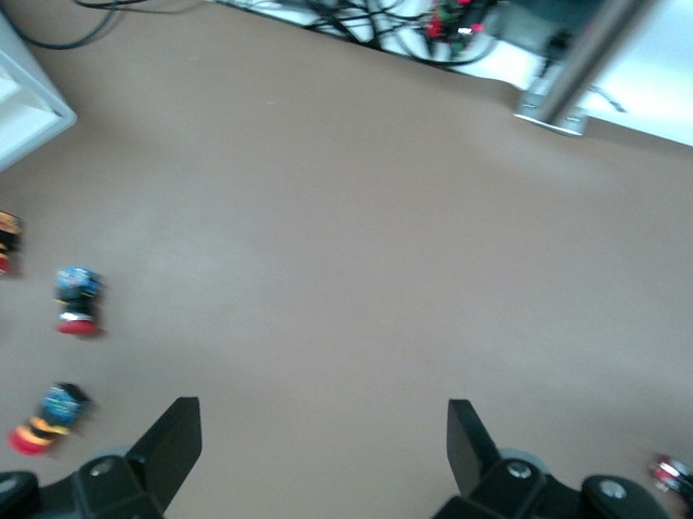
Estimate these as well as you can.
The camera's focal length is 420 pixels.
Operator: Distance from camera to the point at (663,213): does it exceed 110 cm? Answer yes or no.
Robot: no
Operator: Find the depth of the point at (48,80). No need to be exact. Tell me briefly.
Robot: Somewhere near 60 cm.
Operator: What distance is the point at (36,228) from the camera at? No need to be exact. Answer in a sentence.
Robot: The camera is 55 cm from the point at (36,228).
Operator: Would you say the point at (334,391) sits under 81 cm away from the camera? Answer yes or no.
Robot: yes
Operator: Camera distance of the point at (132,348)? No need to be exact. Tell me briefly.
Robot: Estimated at 50 cm.
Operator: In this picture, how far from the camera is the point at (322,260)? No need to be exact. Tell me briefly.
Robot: 52 cm, roughly.
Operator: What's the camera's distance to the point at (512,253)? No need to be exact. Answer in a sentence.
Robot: I'd estimate 51 cm.
